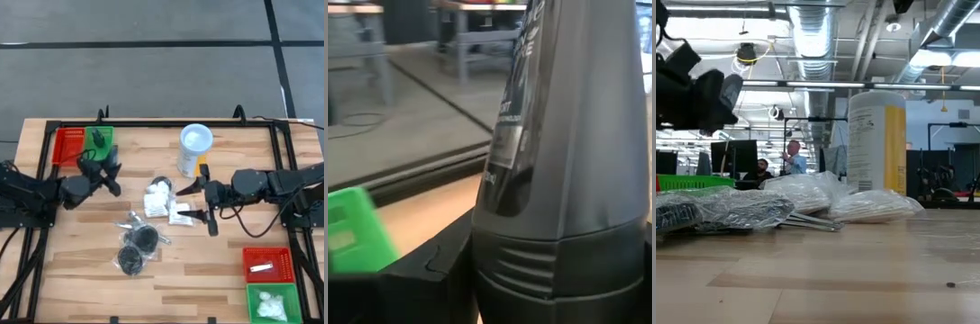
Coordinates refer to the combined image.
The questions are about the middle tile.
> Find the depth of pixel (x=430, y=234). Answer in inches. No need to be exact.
12 in.
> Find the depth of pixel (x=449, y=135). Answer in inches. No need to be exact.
96 in.
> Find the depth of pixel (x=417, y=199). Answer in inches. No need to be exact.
14 in.
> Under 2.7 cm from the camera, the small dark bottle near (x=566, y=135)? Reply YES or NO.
NO.
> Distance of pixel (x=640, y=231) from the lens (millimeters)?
65 mm.
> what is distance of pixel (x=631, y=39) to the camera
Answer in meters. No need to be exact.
0.06 m.
